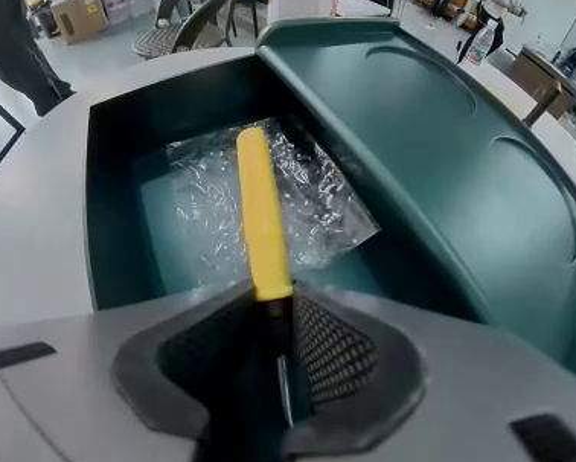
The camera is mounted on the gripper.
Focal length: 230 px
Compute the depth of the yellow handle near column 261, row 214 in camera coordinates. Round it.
Roughly 10 cm from the viewpoint.
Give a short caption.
Gripper holding a yellow-handled tool
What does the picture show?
A gripper holds a yellow-handled tool over an open dark green box with clear plastic inside, on a light-coloured table.
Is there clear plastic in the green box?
Yes, there is.
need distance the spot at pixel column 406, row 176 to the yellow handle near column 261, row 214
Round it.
Around 6 cm.
